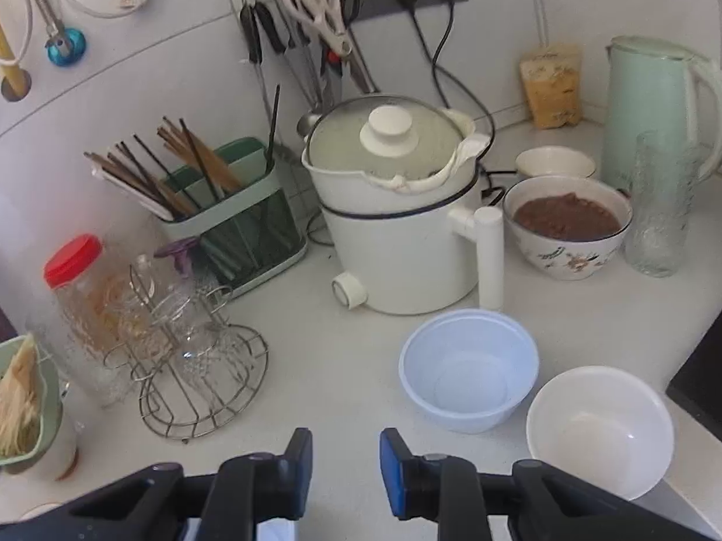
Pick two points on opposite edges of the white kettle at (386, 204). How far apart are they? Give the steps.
True span ≈ 15.5 cm
Opposite edges: (322, 208), (480, 199)
Span in the image = √((480 - 322)² + (208 - 199)²) = 158 px
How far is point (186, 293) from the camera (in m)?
0.38
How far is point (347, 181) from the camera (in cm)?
36.6
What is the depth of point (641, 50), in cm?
35.3
